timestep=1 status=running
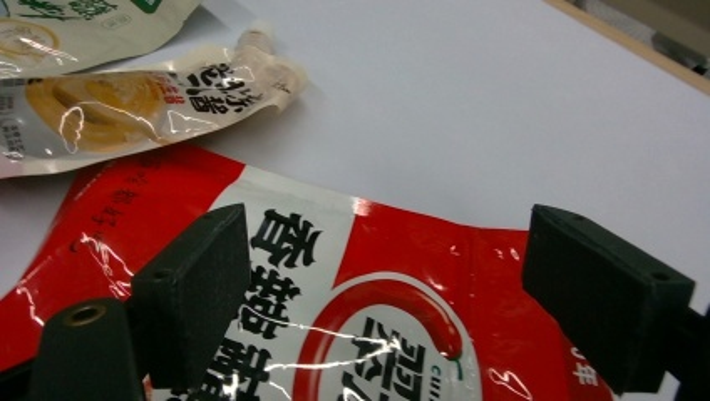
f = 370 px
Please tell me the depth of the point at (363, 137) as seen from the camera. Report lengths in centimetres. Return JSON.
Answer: {"estimate_cm": 20.4}
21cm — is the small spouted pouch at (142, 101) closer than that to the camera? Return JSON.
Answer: {"estimate": true}
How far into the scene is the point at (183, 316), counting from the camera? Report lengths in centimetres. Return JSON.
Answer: {"estimate_cm": 6.5}
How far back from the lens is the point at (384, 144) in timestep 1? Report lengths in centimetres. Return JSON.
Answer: {"estimate_cm": 20.4}
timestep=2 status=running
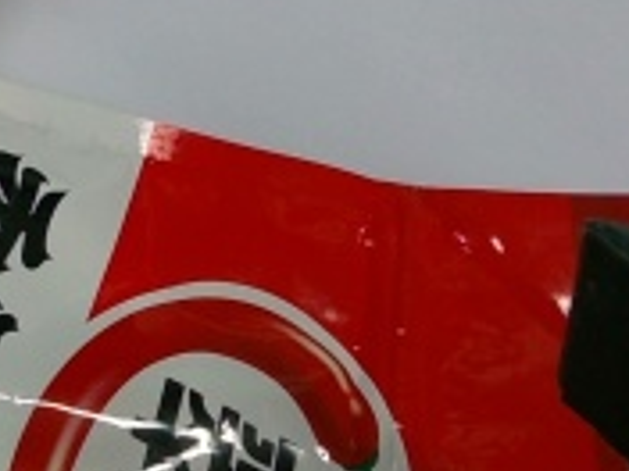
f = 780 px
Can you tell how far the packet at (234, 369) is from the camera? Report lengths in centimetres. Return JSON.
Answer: {"estimate_cm": 13.7}
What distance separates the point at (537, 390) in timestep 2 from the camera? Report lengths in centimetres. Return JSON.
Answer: {"estimate_cm": 15.0}
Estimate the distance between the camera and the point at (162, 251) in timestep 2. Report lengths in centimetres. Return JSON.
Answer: {"estimate_cm": 14.7}
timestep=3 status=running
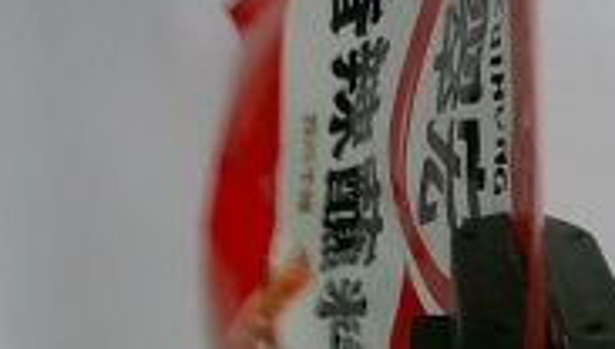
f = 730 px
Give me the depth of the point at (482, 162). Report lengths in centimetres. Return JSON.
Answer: {"estimate_cm": 11.6}
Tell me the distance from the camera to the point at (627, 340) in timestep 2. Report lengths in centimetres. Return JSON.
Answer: {"estimate_cm": 9.5}
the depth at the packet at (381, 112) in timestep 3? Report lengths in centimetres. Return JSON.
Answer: {"estimate_cm": 17.1}
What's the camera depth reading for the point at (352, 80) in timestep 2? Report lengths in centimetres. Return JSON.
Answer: {"estimate_cm": 19.5}
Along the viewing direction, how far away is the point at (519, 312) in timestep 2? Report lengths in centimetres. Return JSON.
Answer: {"estimate_cm": 15.8}
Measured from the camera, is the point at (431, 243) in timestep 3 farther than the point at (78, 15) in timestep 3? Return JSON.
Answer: {"estimate": false}
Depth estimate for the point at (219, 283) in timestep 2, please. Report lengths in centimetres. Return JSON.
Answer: {"estimate_cm": 14.7}
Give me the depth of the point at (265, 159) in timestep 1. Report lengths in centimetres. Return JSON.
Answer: {"estimate_cm": 18.3}
